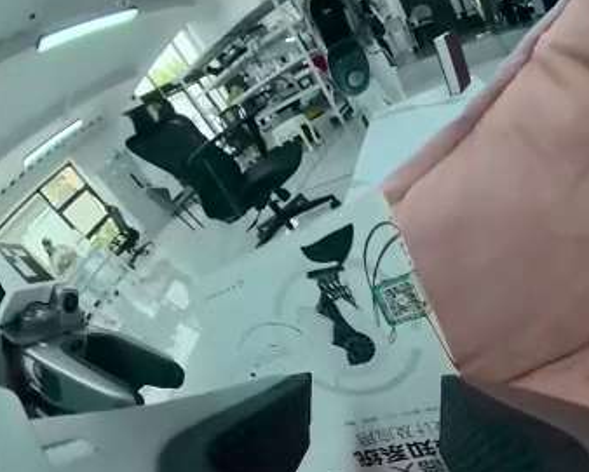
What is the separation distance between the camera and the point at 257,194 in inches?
55.19

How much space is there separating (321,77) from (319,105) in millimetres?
776

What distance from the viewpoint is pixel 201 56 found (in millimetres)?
3707

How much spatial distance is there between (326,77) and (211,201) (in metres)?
2.970

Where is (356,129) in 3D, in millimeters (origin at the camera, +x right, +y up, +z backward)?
(658, 1227, -2885)

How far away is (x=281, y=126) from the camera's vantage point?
3.181 m

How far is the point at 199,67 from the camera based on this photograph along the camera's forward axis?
13.573ft

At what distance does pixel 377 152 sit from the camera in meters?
0.816

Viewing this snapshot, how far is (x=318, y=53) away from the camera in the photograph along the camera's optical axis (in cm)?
340.5

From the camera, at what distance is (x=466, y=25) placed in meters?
3.635

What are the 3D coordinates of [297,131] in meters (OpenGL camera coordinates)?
(-0.004, 1.255, -3.162)

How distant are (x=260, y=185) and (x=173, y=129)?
24.80 inches

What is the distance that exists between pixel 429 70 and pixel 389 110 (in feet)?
9.382

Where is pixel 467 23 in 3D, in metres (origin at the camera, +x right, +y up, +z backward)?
(2.977, 4.233, -3.608)

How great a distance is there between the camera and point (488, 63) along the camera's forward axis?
7.825 feet

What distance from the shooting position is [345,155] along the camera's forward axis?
2390 mm
